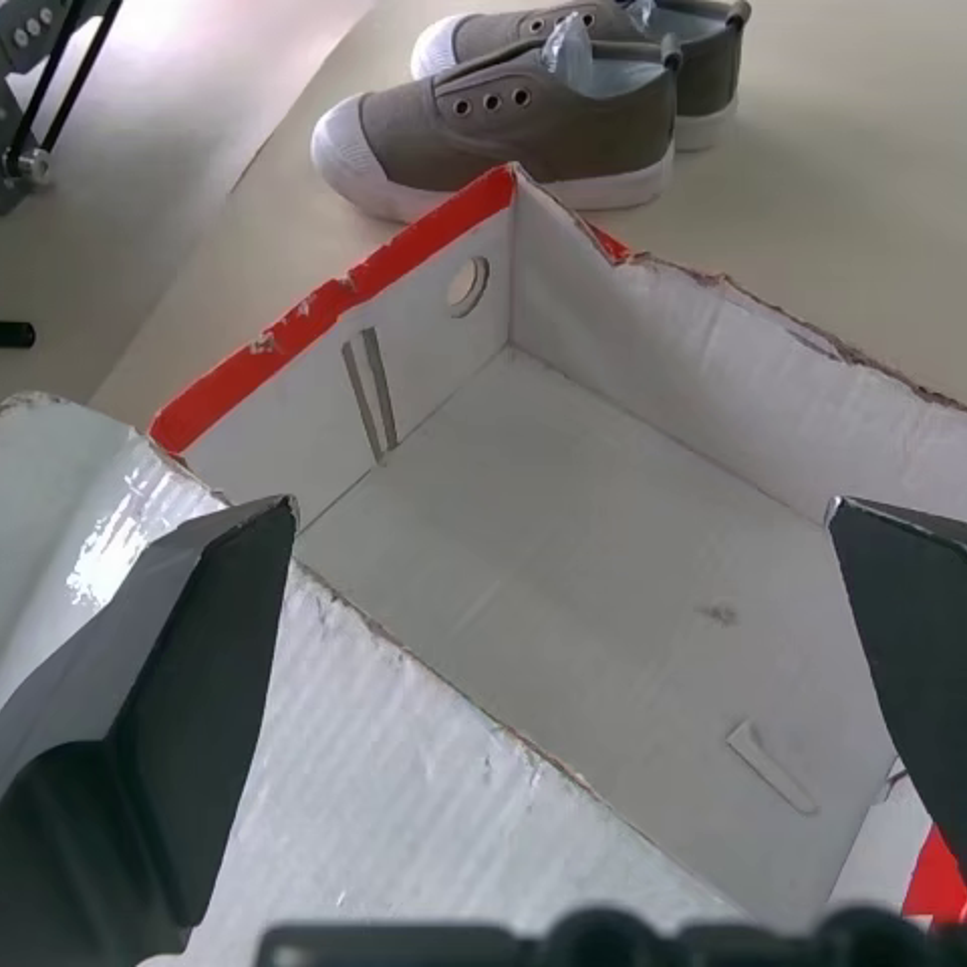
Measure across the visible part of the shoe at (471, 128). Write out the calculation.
Actual size ~ 16.2 cm
Edge pixels: (312, 138), (674, 116)
Apparent size = sqrt((674 - 312)**2 + (138 - 116)**2) = 363 px
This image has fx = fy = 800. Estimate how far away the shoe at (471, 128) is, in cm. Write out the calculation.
Distance from the camera = focal length * actual size / apparent size = 800 * 16.2 / 363 = 35.7 cm
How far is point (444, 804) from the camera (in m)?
0.154
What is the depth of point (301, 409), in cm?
23.4
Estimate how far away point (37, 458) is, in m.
0.176
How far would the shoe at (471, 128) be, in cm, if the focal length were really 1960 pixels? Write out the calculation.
Distance from the camera = focal length * actual size / apparent size = 1960 * 16.2 / 363 = 87.5 cm
